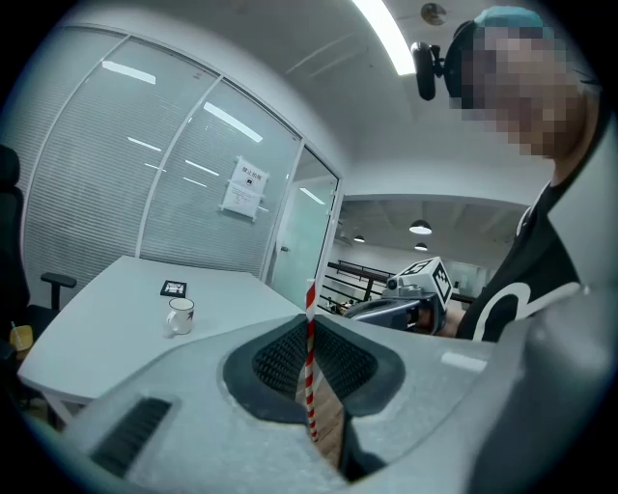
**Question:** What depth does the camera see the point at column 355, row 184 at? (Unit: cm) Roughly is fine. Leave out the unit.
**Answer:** 226

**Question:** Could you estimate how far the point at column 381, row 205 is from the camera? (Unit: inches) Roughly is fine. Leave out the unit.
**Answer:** 162

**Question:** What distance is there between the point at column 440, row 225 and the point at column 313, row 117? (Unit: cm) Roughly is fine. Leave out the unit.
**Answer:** 478

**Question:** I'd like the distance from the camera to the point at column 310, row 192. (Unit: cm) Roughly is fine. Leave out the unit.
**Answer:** 204

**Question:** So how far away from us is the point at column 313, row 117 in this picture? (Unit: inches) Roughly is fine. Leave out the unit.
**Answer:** 62

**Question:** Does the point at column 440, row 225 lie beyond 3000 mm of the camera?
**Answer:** Yep

